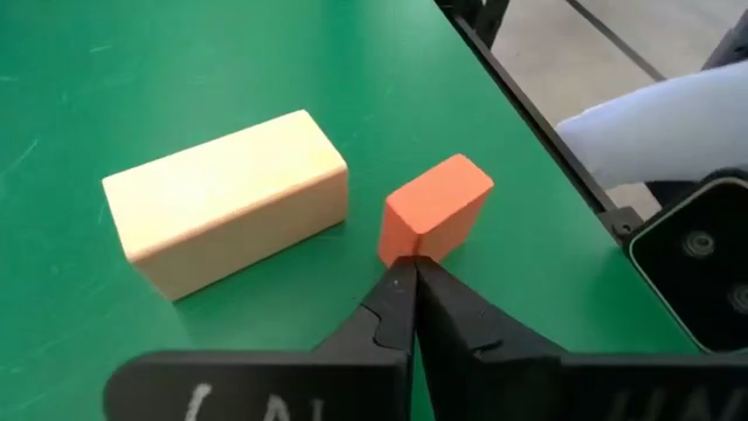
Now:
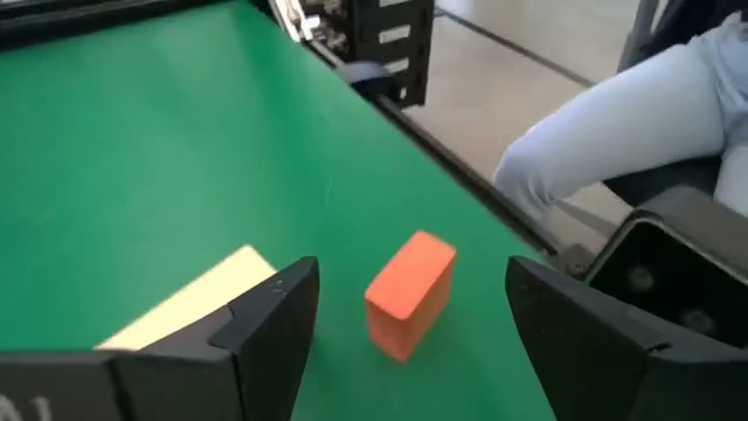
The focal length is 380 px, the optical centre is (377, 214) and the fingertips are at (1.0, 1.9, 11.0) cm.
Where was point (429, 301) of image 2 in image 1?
[449, 225]
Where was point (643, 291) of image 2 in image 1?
[698, 258]
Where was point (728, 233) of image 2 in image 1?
out of view
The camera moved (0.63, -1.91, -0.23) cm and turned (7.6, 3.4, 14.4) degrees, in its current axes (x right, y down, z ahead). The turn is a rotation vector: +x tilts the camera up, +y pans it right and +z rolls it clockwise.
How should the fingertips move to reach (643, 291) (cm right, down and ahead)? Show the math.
In image 1: (698, 258)
Lens distortion: small
Without the rotation = (698, 258) rotated by (-7.6, -3.4, -14.4) degrees = (671, 230)
Parallax in y = 230 − 291 = -61 px
Pixels from centre = 230 − 214 = 16 px
Depth = (focal length × move down − pixels from centre × move ahead) / parallax = (380 × (-1.91) − 16 × (-0.23)) / (-61) = (-725.8 − (-3.68)) / (-61) = -722.12 / (-61) = 11.8 cm
Right of the camera = (x − centre x) × depth / focal length = (643 − 377) × 11.8 / 380 = 8.3 cm
Down from the camera = (y − centre y) × depth / focal length = (291 − 214) × 11.8 / 380 = 2.4 cm
Offset = (right, down, depth) − fingertips = (8.3, 2.4, 11.8) − (1.0, 1.9, 11.0) = (7.3, 0.5, 0.8) cm
Between the fingers? no
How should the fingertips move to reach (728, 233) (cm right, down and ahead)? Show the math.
In image 1: out of view, so can't triangulate
Depth ≈ 10.2 cm
Right of the camera ≈ 9.6 cm
Down from the camera ≈ 0.5 cm
Offset = (right, down, depth) − fingertips = (9.6, 0.5, 10.2) − (1.0, 1.9, 11.0) = (8.6, -1.4, -0.8) cm
Between the fingers? no
